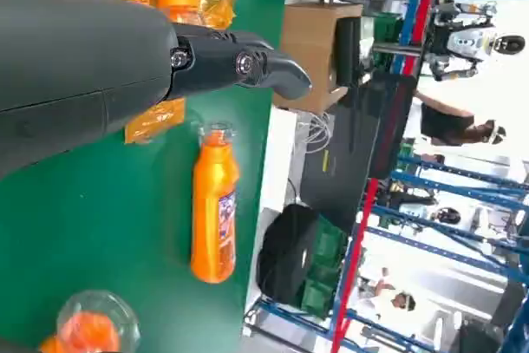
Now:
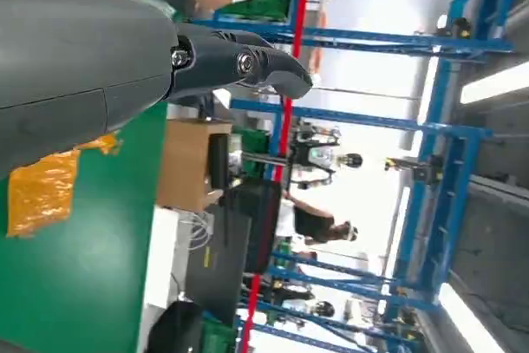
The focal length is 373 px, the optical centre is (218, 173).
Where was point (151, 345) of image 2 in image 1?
[266, 243]
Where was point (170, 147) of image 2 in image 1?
[288, 39]
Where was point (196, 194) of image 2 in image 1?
[318, 93]
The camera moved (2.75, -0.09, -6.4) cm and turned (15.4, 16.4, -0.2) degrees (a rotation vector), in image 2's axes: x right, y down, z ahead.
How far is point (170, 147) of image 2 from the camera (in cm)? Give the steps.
In image 1: (288, 39)
Lens distortion: small
Without the rotation = (288, 39) rotated by (-15.4, -16.4, 0.2) degrees = (179, 146)
Shift in x = 179 - 170 = 9 px, too small to triangulate
Depth ≈ 80.8 cm
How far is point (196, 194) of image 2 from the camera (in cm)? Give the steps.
In image 1: (318, 93)
Lens distortion: small
Without the rotation = (318, 93) rotated by (-15.4, -16.4, 0.2) degrees = (208, 196)
Shift in x = 208 - 196 = 12 px
Pixels from centre = 208 - 218 = -10 px
Depth = (focal length * move right - pixels from centre * move ahead) / shift = (373 * 2.75 - (-10) * (-6.4)) / 12 = (1025.75 - 64) / 12 = 961.75 / 12 = 80.1 cm
